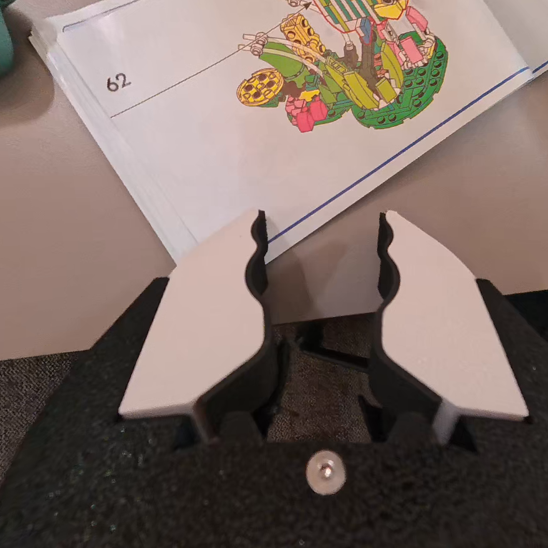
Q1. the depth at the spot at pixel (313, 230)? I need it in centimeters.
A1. 14.9 centimeters.

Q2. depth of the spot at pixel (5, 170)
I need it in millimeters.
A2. 144 millimeters.

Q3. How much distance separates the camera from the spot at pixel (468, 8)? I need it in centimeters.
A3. 14.2 centimeters.

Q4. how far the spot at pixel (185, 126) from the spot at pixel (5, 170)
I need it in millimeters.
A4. 69 millimeters.

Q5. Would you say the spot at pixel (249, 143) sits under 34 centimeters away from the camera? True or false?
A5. True.

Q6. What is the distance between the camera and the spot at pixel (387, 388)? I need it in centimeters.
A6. 7.3 centimeters.

